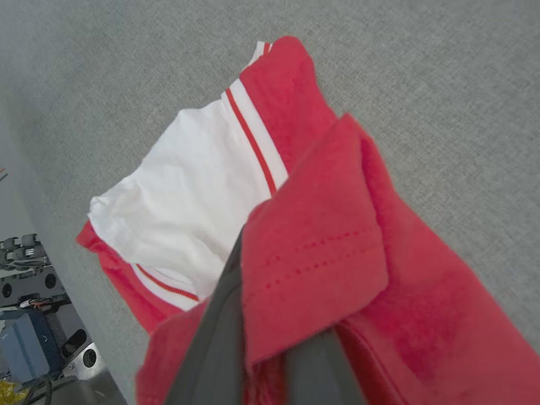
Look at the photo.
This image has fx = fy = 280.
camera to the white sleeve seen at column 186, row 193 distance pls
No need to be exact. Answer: approx. 6 inches
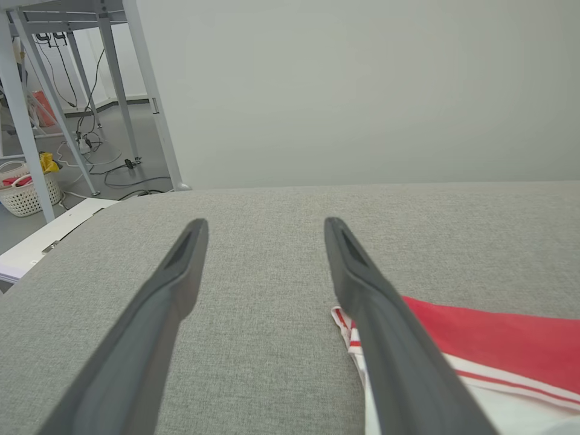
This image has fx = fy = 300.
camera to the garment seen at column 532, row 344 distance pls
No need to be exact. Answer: approx. 8 inches
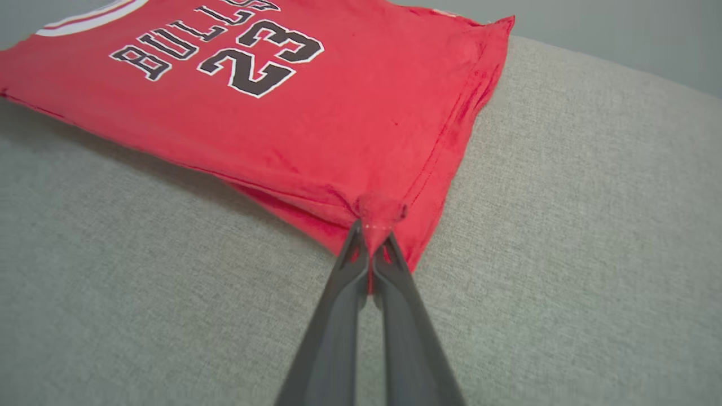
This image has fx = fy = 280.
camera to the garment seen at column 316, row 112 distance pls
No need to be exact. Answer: approx. 8 inches
